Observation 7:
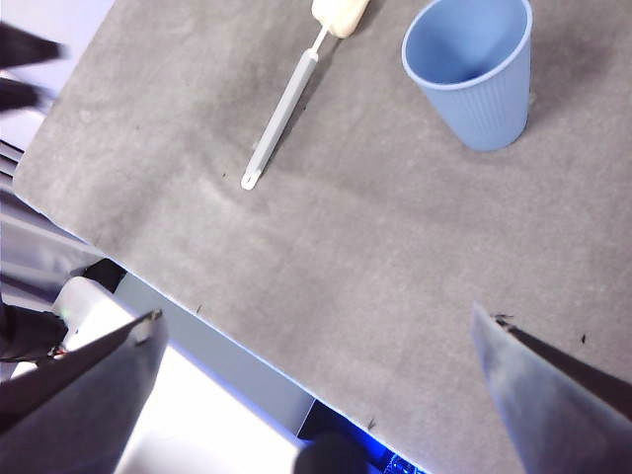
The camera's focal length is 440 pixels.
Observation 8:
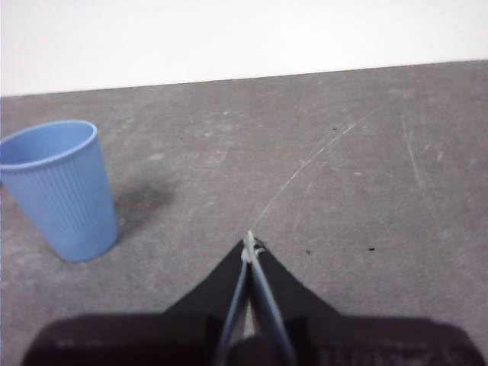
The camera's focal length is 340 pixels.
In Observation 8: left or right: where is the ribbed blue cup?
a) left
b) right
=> a)
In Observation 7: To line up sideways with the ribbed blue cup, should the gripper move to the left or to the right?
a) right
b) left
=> a)
